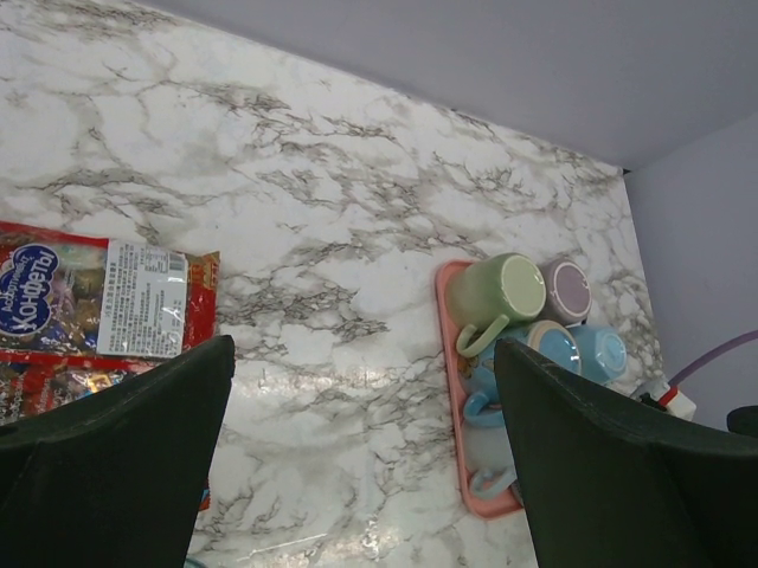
If the green mug switched sides relative to the gripper, would it end up on the camera's right?
No.

Dragging the handle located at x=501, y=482 to the right in the image: toward the centre or away from the centre?
Away from the centre.

If the camera turned away from the green mug by mistake, from which edge of the view would the green mug leave, left or right?
Right.

If the photo were rotated a quarter turn counterclockwise, would the handle end up nearer the top or bottom?
Top.

